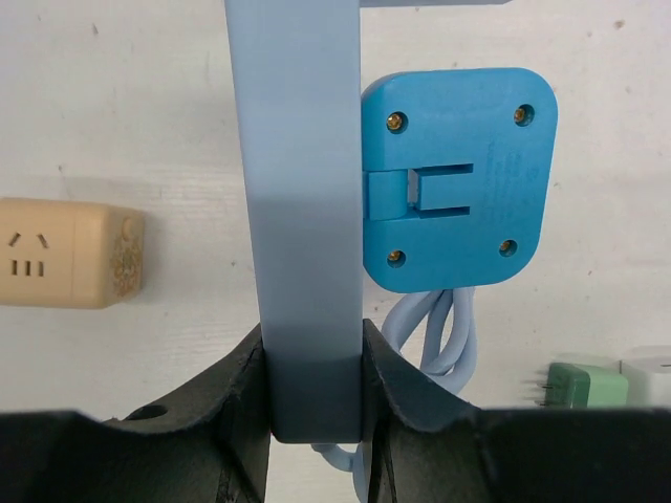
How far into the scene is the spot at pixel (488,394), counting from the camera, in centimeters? Its depth is about 29.6 cm.
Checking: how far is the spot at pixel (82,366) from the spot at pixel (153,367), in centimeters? roughly 4.5 cm
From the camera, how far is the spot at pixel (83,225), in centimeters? Estimated at 20.8 cm.
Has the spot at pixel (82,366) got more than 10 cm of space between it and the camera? Yes
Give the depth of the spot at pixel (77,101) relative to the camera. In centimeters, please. Maybe 25.7 cm.
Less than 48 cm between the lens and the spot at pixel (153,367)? Yes
